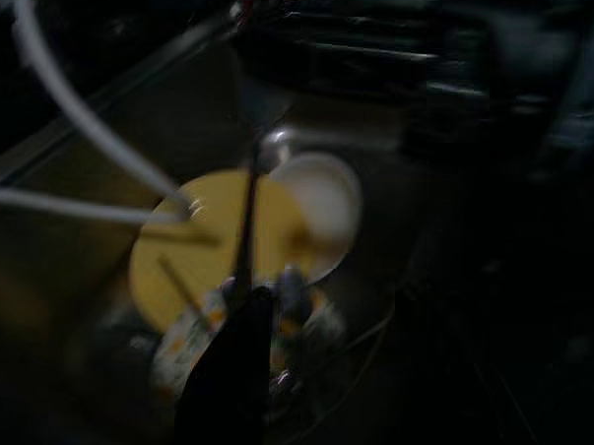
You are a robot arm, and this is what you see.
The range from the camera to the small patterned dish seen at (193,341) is 39.2 centimeters.
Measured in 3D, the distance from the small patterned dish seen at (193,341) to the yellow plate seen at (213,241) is 11.8 centimeters.
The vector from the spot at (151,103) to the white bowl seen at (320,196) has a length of 21.4 centimeters.
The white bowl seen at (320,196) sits 47.6 centimeters from the camera.
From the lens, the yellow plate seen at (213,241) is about 46.3 centimeters away.
